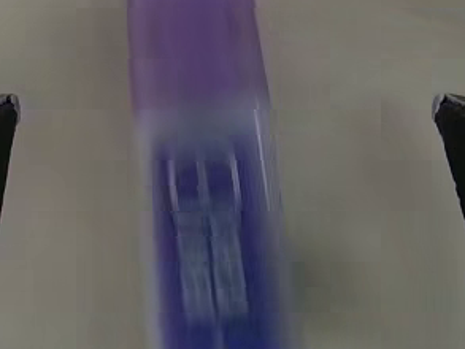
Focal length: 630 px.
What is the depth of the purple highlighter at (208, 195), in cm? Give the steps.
Actual size ≈ 2.2 cm
Edge pixels: (153, 200), (276, 191)
Size in the image = √((276 - 153)² + (200 - 191)²) = 123 px
Distance = focal length · actual size / size in the image = 630 · 2.2 / 123 = 11.3 cm
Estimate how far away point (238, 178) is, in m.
0.114
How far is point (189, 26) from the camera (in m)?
0.125
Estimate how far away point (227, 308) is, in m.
0.107
